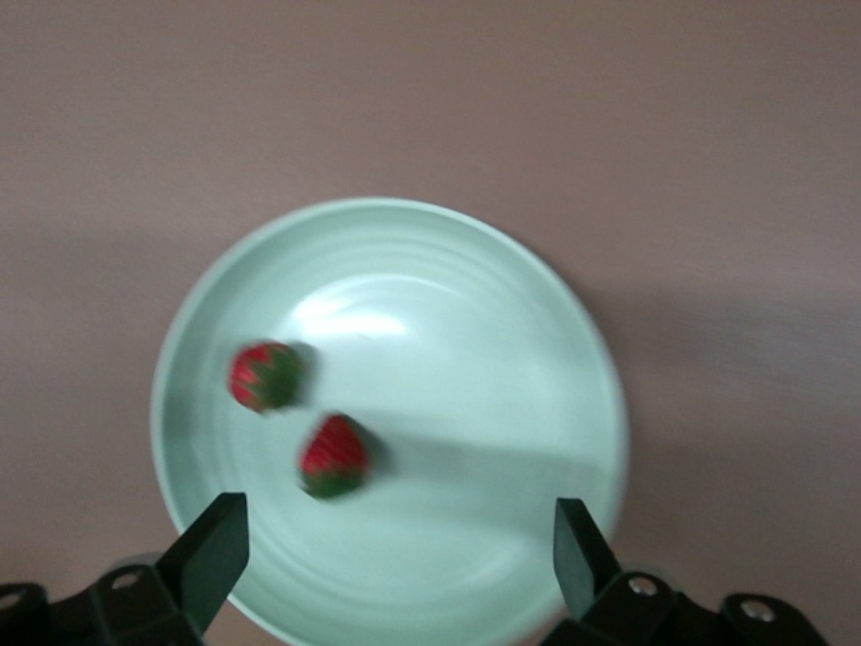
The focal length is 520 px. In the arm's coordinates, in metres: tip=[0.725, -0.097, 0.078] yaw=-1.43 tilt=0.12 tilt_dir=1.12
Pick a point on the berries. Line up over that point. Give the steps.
Berries: at (267, 376)
Where the gripper would land: (427, 463)
Gap right in the picture: about -0.064 m
Gap up in the picture: about 0.042 m
Picture right, in the arm's axes = (cos(yaw), sin(yaw)) = (cos(-1.43), sin(-1.43)) = (0.140, -0.990)
Picture up, in the arm's axes = (-sin(yaw), cos(yaw)) = (0.990, 0.140)
Move = gap right * picture right + gap up * picture up = -0.064 * (0.140, -0.990) + 0.042 * (0.990, 0.140) = (0.033, 0.069) m
New position = tip + move = (0.725, -0.097) + (0.033, 0.069) = (0.758, -0.028) m
Length of the move = sqrt(0.033^2 + 0.069^2) = 0.076 m
Lined up before moving (within 0.02 m)? 0.076 >= 0.02, so no
